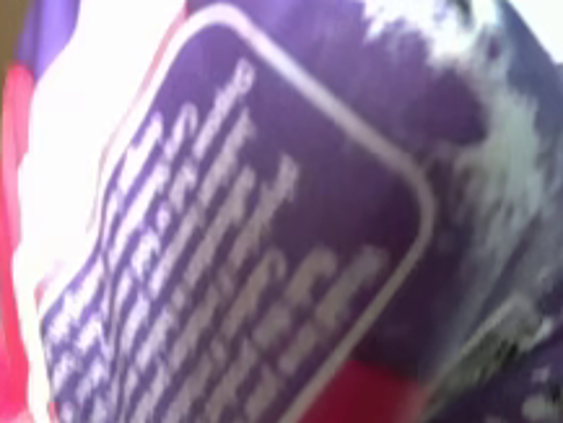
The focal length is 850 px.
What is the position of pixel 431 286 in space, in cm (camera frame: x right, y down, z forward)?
(1.1, 0.6, 6.5)

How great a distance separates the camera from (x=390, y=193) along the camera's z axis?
6.5cm

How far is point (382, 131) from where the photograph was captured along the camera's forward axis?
0.06m

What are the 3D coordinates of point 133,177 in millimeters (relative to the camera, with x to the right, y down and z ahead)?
(-14, -3, 78)

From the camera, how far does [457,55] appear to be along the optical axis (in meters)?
0.06

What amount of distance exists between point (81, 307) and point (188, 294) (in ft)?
0.06

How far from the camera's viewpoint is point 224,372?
0.07 metres

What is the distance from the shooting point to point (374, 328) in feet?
0.22

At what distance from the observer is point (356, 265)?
0.217 ft

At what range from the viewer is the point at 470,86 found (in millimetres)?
62

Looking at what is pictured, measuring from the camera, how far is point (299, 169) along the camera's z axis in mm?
68

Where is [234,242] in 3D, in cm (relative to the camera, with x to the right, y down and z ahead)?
(-0.4, 0.3, 7.1)

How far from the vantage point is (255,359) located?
7.0cm
